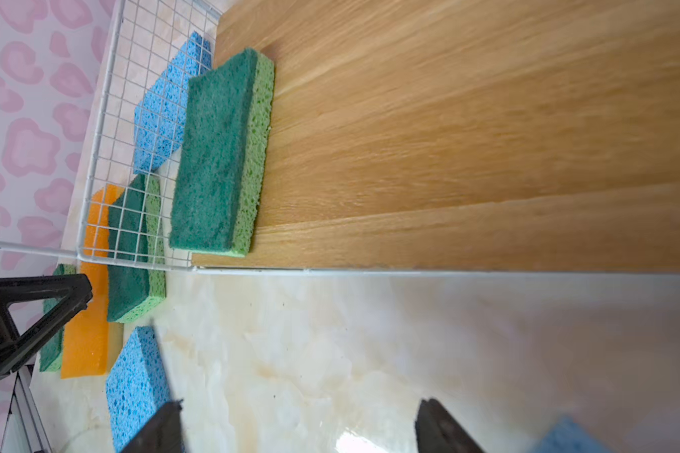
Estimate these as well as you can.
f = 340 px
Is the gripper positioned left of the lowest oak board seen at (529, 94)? Yes
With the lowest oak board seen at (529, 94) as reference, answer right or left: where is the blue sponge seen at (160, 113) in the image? left
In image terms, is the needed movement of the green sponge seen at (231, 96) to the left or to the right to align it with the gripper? right
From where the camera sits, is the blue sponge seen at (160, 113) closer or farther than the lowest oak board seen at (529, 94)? farther
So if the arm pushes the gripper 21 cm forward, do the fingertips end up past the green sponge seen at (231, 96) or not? Yes
